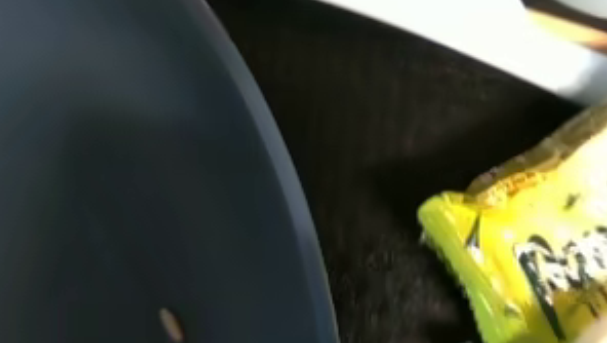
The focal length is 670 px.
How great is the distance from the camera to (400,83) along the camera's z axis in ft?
0.53

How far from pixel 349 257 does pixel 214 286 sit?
0.129ft

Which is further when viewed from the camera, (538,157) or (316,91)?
(316,91)

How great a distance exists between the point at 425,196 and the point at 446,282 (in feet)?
0.07

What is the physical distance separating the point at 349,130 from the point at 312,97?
0.48 inches

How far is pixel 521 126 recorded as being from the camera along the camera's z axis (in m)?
0.16

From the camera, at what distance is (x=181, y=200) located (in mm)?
133

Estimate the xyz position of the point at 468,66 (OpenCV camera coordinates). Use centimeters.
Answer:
(4.0, -2.5, 15.9)

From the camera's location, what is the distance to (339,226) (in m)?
0.16

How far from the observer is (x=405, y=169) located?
15.8 cm

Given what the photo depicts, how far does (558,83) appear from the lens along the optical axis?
0.15 metres

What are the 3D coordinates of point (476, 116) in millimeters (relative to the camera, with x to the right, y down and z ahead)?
(42, -13, 157)

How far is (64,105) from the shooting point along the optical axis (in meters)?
0.14

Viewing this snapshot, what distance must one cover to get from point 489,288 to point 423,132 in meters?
0.04

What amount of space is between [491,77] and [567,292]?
0.05 meters

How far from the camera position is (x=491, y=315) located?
0.458 ft

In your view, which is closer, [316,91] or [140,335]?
[140,335]

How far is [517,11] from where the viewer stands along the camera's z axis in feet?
0.48

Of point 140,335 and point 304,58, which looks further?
point 304,58

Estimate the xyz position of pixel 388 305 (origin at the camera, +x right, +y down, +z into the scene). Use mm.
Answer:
(20, 31, 154)

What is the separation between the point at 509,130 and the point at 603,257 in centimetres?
3.6
